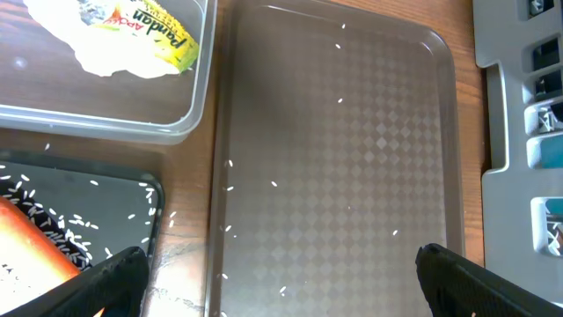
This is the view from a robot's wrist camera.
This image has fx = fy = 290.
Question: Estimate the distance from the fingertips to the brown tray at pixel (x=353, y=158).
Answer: 25.1 cm.

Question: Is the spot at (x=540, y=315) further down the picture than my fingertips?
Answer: Yes.

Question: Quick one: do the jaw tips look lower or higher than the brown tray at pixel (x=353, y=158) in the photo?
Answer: Lower.

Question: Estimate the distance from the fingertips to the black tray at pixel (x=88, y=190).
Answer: 22.9 cm.

